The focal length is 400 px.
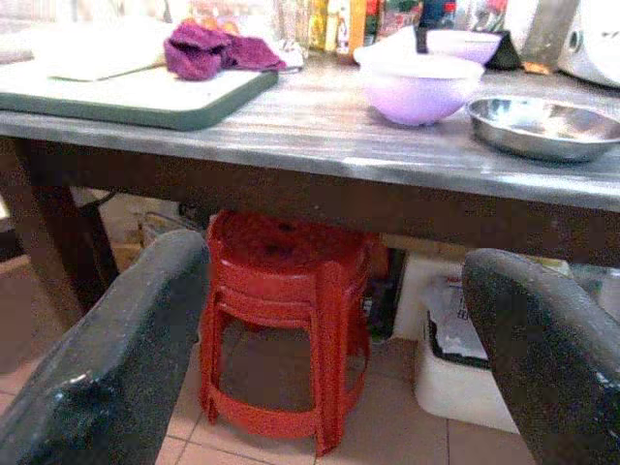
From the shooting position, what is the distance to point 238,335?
1093 mm

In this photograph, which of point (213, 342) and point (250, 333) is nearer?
point (213, 342)

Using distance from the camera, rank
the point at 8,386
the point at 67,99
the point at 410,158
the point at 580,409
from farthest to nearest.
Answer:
the point at 8,386
the point at 67,99
the point at 410,158
the point at 580,409

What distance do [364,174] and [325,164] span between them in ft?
0.130

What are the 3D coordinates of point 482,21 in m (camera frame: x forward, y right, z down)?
(0.843, 0.357, -0.449)

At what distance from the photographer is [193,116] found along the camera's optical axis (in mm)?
429

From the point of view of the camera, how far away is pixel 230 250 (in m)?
0.701

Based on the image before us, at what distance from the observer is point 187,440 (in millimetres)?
882

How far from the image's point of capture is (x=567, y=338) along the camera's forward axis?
0.065 meters

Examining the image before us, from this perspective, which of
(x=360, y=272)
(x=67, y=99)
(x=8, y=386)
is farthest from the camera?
(x=8, y=386)

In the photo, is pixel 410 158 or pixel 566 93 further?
pixel 566 93

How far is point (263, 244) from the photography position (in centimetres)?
70.9

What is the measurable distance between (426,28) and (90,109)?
27.62 inches

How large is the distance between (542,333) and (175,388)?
7.0cm

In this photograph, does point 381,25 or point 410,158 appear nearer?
point 410,158

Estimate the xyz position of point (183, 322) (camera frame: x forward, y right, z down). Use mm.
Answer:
(81, -27, 19)

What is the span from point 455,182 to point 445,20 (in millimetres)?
626

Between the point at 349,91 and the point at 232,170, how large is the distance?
28.3cm

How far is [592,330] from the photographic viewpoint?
6.3 cm

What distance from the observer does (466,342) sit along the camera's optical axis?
2.612 feet

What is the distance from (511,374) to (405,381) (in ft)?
3.346

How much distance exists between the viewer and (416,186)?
1.264 ft

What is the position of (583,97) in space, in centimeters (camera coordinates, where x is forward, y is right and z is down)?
(63.2, 42.9, -21.5)
